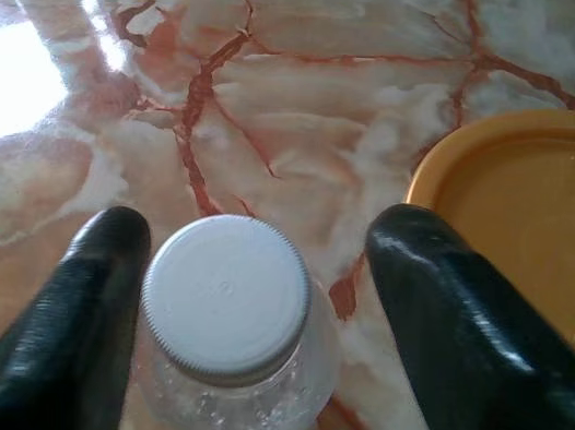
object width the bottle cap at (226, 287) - 3.1 cm.
